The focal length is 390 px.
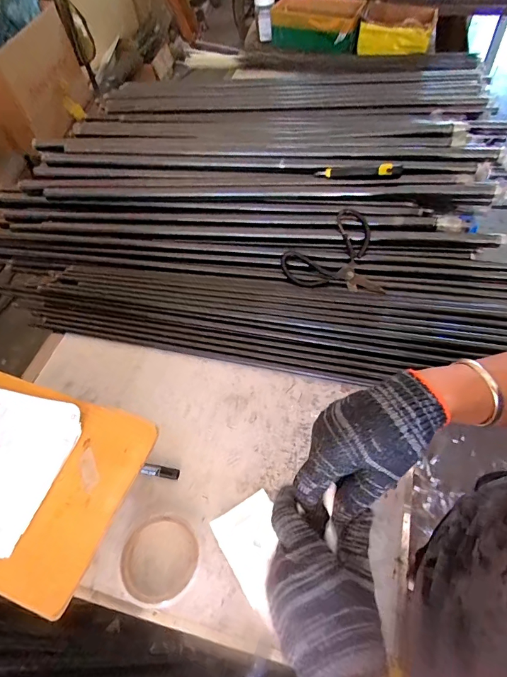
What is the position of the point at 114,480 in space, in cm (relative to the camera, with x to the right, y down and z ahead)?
(-15.0, 15.4, 43.6)

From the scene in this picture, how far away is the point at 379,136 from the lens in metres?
0.755

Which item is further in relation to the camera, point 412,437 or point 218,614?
point 218,614

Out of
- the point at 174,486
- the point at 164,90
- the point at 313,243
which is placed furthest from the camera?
the point at 164,90

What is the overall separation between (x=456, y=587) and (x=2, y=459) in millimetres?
472

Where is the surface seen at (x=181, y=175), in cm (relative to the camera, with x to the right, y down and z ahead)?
(-14.0, -32.0, 78.5)

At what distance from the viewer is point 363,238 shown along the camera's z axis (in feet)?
2.278

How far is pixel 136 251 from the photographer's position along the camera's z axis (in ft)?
2.525

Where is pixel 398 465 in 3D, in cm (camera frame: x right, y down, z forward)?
(11.1, 9.7, 29.4)

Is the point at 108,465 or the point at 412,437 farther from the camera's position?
the point at 108,465

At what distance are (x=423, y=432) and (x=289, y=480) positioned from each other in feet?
0.878

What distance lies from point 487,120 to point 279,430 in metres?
0.833

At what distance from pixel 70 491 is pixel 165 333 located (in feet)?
0.963

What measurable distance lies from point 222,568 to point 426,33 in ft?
4.390

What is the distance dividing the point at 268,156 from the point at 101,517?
2.234 feet

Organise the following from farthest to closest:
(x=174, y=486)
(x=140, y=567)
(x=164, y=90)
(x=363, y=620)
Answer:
1. (x=164, y=90)
2. (x=174, y=486)
3. (x=140, y=567)
4. (x=363, y=620)

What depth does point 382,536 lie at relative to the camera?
0.473 metres

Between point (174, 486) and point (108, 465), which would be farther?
point (174, 486)

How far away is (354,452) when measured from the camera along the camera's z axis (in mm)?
295

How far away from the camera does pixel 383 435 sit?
292 millimetres

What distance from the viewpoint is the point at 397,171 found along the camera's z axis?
0.700 metres

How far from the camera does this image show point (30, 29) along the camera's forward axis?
1694mm

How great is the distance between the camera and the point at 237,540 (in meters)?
0.480
